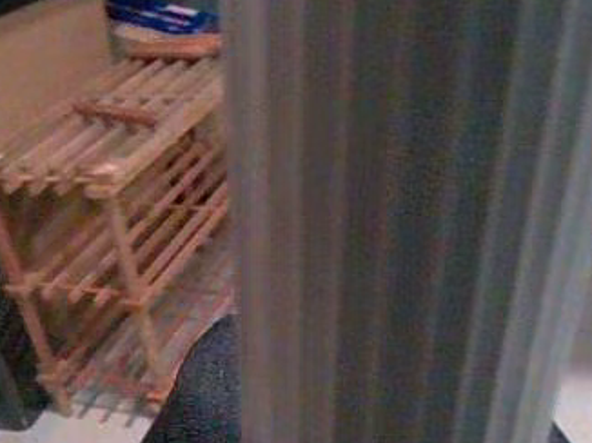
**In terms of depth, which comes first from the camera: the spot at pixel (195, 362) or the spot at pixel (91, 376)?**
the spot at pixel (195, 362)

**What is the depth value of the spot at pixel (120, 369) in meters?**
1.243 m

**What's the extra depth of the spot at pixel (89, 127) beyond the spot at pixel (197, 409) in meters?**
1.000 m

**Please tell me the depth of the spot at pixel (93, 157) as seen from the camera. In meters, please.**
0.990 m

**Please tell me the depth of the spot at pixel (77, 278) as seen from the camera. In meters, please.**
1.096 m

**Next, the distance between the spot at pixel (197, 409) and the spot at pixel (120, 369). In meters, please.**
1.229 m

